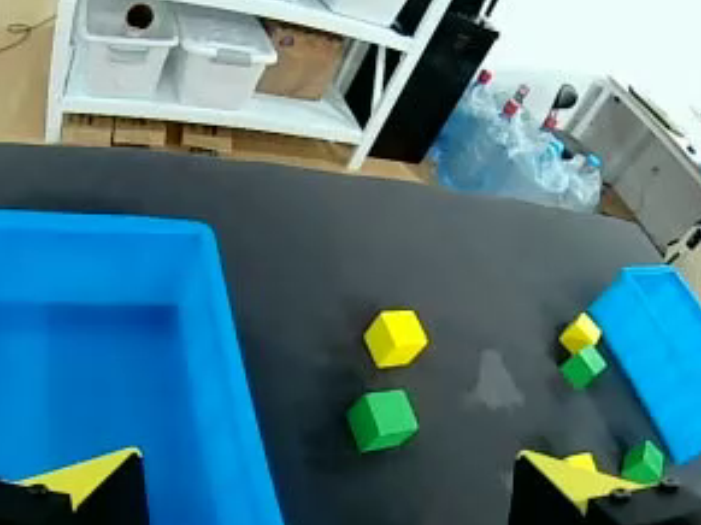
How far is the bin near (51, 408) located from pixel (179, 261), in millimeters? Roughly 117 millimeters
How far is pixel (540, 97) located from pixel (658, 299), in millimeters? Roughly 2186 millimeters
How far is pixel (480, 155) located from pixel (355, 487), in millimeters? Roughly 1828 millimeters
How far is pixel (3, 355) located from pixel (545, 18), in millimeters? Roughly 2562 millimeters
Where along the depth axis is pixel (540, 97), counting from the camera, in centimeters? Roughly 249.2 centimeters
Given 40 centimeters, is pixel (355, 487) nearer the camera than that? Yes
